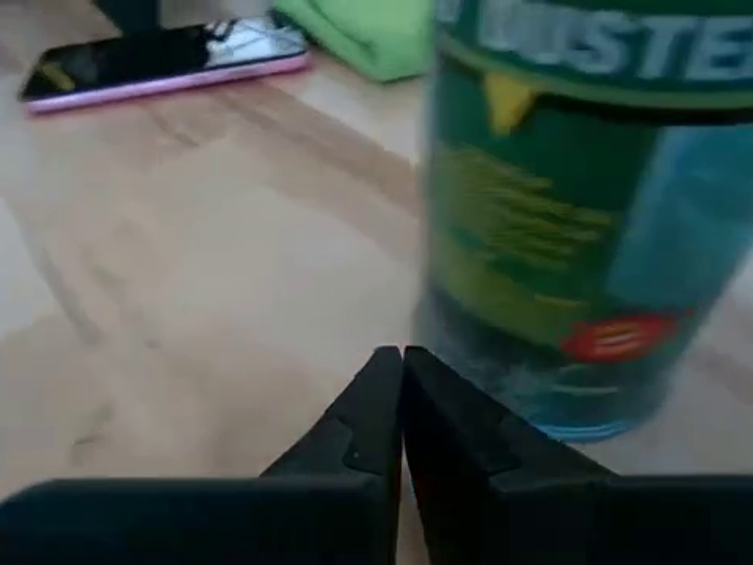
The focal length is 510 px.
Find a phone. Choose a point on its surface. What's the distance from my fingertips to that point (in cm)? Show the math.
Where the fingertips would meet: at (406, 372), depth ≈ 10.9 cm
Phone: at (196, 55), depth ≈ 27.8 cm
Ahead = object depth - fingertip depth = 27.8 - 10.9 = 16.9 cm
Right of the fingertips ≈ -9.8 cm
Down from the fingertips ≈ -14.3 cm
Distance = sqrt(ahead^2 + right^2 + down^2) = sqrt(16.9^2 + (-9.8)^2 + (-14.3)^2) = 24.2 cm
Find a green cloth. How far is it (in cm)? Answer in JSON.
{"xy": [371, 30], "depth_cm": 25.8}
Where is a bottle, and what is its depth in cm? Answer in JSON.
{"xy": [632, 115], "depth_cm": 6.2}
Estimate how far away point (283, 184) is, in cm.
20.1
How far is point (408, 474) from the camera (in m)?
0.091
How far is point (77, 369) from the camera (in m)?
0.144
